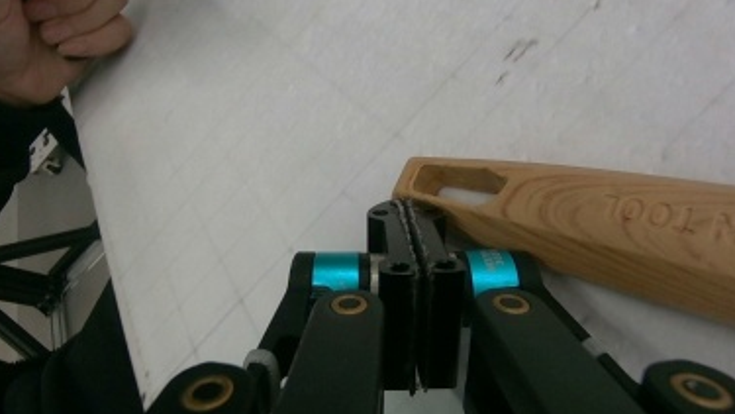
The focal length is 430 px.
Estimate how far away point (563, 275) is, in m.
0.081
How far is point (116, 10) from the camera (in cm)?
25.2
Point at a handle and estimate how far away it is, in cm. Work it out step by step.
Location: (608, 228)
Edges: (579, 276), (610, 170)
Apparent size = sqrt((610 - 579)^2 + (276 - 170)^2) = 110 px
Physical size: about 2.2 cm
Distance = focal length * physical size / apparent size = 430 * 2.2 / 110 = 8.6 cm
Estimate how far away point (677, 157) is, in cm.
8.7
